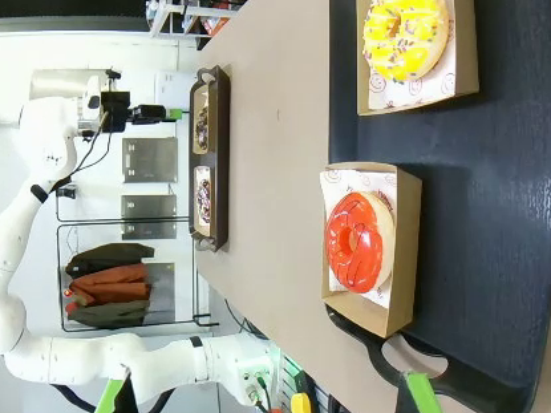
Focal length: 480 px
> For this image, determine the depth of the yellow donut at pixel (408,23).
36.0 cm from the camera.
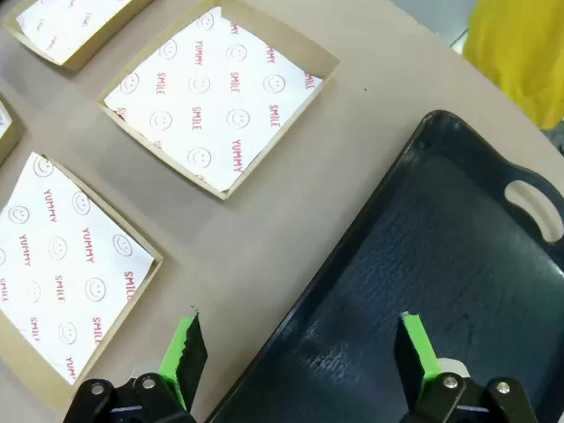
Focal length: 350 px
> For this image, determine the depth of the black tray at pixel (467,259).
26.4 cm from the camera.
